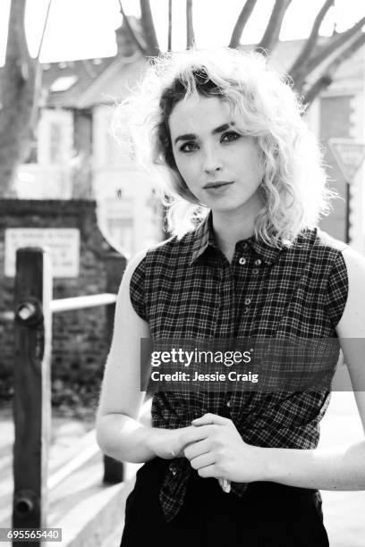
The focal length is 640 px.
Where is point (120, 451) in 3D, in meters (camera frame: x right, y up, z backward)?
(-0.15, -0.42, -1.48)

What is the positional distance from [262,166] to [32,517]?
1612mm

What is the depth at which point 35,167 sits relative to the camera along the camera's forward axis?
866 inches

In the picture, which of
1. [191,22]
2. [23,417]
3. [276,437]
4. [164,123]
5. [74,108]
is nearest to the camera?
[276,437]

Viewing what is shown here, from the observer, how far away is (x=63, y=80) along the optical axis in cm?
2408

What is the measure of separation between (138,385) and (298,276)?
1.59 feet

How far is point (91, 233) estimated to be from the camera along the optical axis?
263 inches

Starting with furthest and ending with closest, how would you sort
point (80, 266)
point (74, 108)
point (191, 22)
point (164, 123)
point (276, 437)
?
1. point (74, 108)
2. point (80, 266)
3. point (191, 22)
4. point (164, 123)
5. point (276, 437)

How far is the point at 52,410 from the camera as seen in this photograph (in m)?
5.88

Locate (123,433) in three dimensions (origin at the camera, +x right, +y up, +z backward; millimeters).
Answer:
(-139, -374, -1482)

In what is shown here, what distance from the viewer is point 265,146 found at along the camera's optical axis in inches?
56.9

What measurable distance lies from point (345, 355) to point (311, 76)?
384 inches

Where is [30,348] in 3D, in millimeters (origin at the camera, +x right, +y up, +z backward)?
(-553, -273, -2320)

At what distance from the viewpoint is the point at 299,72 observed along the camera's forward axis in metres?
6.28

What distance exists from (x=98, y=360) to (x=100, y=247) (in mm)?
1196

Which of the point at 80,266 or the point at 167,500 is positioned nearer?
the point at 167,500

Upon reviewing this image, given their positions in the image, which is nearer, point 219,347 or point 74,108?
point 219,347

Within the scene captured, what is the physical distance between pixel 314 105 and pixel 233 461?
1638 cm

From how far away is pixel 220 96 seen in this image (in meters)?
1.41

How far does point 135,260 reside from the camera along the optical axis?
5.24 feet

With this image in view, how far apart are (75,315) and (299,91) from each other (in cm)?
328

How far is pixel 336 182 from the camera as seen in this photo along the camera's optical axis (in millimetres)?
4430

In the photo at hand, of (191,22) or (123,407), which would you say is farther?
(191,22)
